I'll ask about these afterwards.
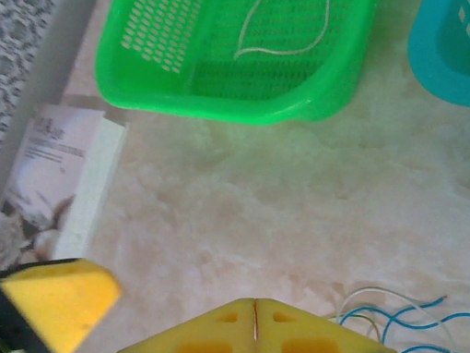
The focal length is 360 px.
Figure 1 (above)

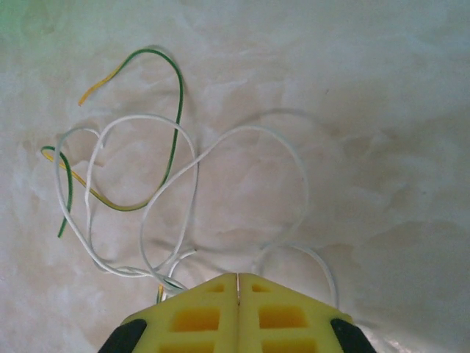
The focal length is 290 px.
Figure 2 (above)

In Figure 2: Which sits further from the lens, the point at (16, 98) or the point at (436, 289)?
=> the point at (16, 98)
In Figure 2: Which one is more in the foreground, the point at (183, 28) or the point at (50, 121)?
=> the point at (183, 28)
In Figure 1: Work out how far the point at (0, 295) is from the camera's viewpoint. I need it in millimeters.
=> 201 mm
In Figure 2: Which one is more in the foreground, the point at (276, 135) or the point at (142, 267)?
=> the point at (276, 135)
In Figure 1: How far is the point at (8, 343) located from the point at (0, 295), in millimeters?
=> 30 mm
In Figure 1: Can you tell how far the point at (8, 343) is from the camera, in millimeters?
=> 207 mm
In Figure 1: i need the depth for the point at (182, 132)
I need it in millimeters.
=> 406 mm
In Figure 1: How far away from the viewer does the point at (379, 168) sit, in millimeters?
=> 273 mm
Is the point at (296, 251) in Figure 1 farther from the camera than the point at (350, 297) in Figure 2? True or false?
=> true
